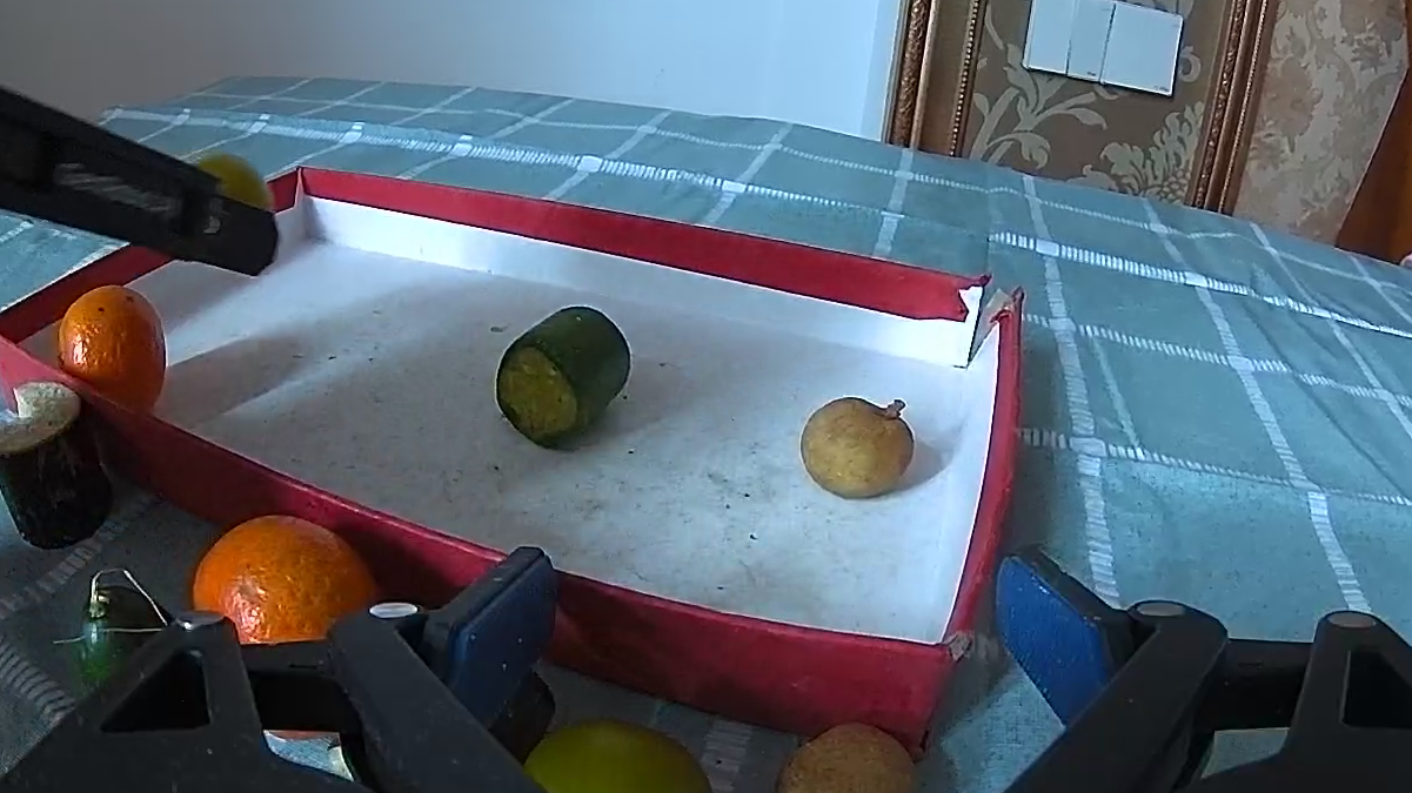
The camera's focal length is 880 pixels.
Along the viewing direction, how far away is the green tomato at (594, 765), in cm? around 13 centimeters
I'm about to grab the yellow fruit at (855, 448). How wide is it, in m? around 0.03 meters
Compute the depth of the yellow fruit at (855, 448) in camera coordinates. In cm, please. around 23 centimeters
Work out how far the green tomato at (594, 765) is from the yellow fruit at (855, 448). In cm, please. around 13 centimeters
